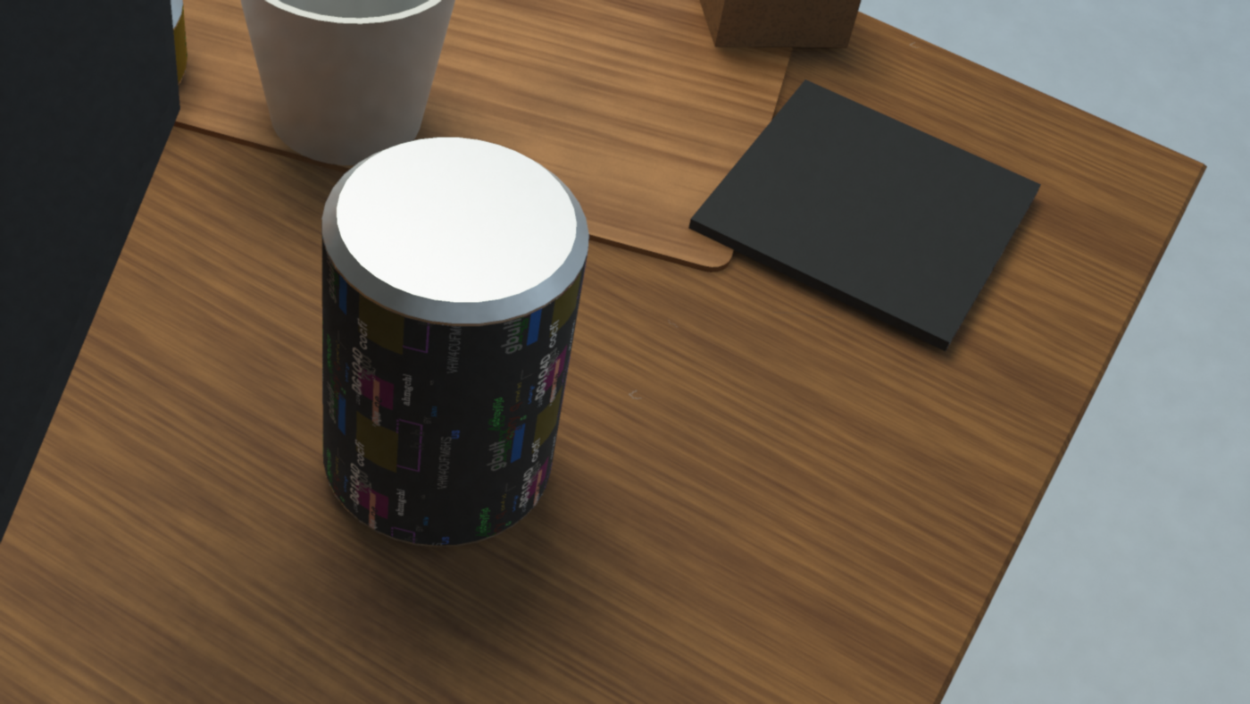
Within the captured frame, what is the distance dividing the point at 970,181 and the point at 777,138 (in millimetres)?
80

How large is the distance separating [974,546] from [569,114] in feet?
0.79

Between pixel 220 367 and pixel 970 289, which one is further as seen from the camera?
pixel 970 289

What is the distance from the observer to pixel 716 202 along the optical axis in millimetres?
608

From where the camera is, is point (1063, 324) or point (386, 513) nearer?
point (386, 513)

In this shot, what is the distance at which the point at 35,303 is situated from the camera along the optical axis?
0.34 m

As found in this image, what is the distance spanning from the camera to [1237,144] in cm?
223.1

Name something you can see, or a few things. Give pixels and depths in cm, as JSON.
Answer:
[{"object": "tile", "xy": [869, 212], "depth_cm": 61.7}]

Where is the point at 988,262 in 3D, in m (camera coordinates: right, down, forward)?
(0.140, -0.035, 0.607)

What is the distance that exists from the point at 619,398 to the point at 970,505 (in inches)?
4.92

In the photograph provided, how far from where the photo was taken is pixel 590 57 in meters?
0.67

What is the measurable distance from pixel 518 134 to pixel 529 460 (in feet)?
0.63

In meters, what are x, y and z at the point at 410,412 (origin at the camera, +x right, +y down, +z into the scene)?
(-0.060, 0.017, 0.442)

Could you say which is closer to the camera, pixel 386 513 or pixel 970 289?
pixel 386 513

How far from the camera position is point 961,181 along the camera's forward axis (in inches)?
25.10

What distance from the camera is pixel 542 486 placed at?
1.648 feet

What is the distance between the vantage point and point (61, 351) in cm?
36.7

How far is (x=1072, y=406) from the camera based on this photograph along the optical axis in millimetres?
573
